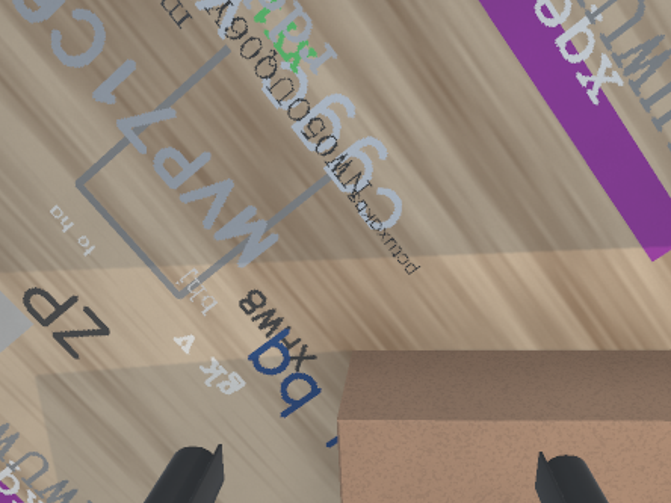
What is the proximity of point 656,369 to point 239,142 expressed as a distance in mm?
168

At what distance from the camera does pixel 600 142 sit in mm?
174

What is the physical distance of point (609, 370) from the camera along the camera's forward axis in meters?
0.17

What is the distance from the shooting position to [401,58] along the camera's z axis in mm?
177

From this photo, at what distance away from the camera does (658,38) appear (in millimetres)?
164

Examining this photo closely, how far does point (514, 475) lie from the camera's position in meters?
0.15

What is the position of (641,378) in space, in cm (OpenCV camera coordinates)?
(10.5, 4.3, 16.6)

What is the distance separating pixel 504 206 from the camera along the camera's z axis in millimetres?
183

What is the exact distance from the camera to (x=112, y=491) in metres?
0.23

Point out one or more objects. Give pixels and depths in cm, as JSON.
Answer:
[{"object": "box", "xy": [659, 447], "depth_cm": 14.2}]

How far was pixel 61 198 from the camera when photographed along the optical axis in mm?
204

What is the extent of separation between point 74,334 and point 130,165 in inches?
2.90

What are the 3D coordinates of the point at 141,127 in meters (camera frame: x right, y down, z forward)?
(-0.068, -0.044, 0.194)
